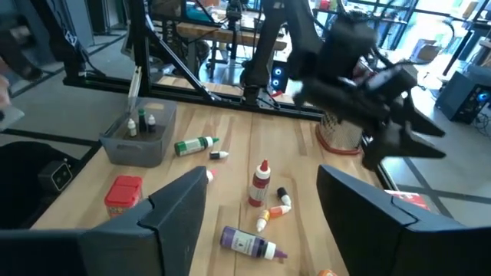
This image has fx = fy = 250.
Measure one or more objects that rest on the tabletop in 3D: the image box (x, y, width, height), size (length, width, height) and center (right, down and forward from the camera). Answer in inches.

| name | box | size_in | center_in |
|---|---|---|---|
| red glue bottle | [248, 159, 23, 48] | [1.3, 0.8, 4.2] | [1.1, 3.9, 20.1] |
| orange paint tube | [269, 205, 22, 14] | [1.8, 0.7, 0.7] | [2.8, 6.1, 20.5] |

